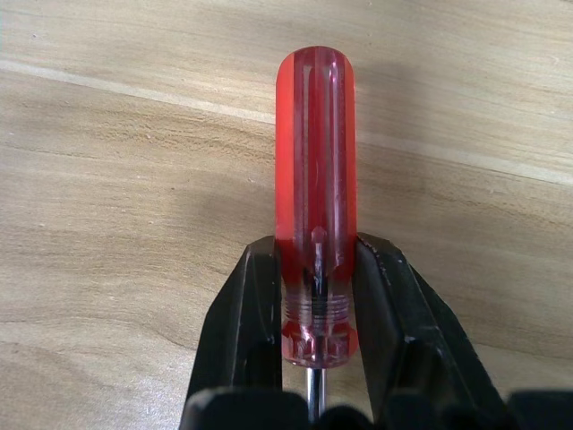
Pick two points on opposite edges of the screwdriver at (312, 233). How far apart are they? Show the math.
Actual size ≈ 2.1 cm
Edge pixels: (276, 234), (355, 233)
Size in pixels = √((355 - 276)² + (234 - 233)²) = 79 px
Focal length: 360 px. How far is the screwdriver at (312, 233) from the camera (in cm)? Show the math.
Distance from the camera = focal length · actual size / size in pixels = 360 · 2.1 / 79 = 9.6 cm
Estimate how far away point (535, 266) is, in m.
0.121
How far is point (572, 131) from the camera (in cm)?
13.0
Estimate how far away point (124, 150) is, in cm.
12.4
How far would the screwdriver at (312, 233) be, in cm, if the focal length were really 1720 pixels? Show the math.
Distance from the camera = focal length · actual size / size in pixels = 1720 · 2.1 / 79 = 45.7 cm
